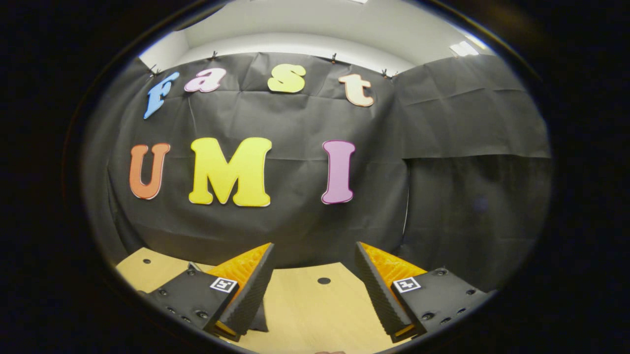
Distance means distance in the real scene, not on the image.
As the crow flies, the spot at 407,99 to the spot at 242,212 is 105.4 cm.
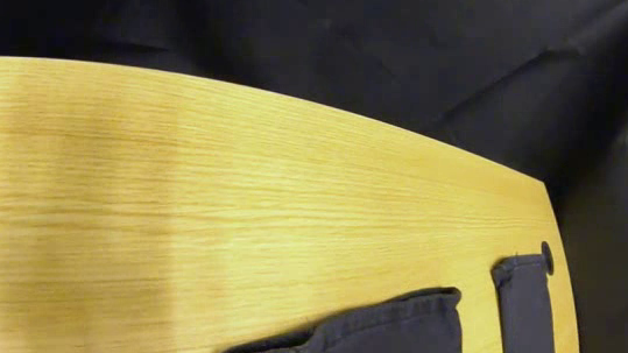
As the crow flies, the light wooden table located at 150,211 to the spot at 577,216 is 67.6 cm.
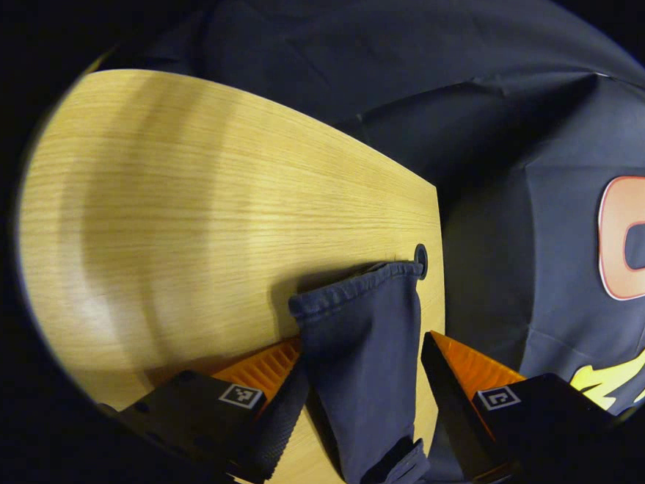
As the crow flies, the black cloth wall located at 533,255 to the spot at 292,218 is 41.1 cm.
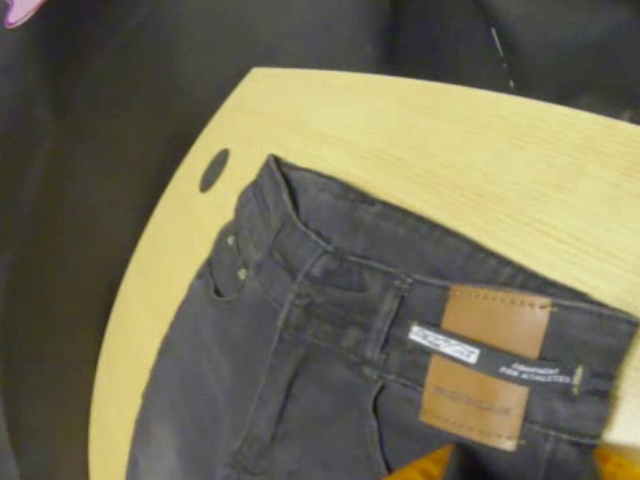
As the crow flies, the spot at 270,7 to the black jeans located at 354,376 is 56.8 cm.
